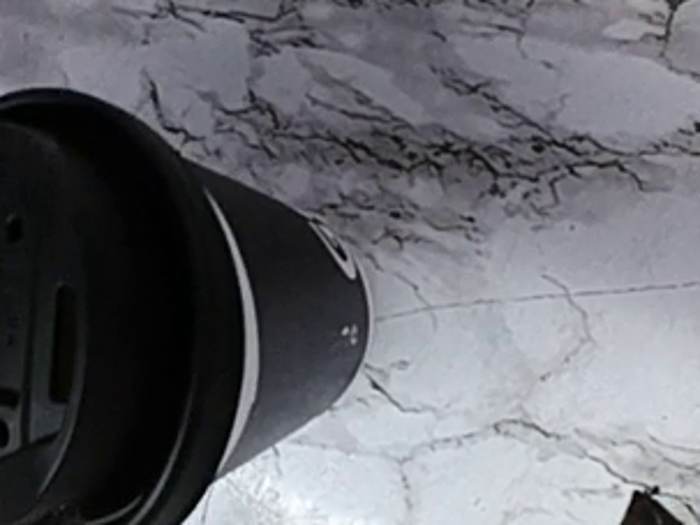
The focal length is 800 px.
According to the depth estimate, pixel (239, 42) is 249 mm from the camera.
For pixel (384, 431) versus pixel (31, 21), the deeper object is pixel (31, 21).
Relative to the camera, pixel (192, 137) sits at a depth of 253 mm.
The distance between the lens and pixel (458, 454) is 219 mm.
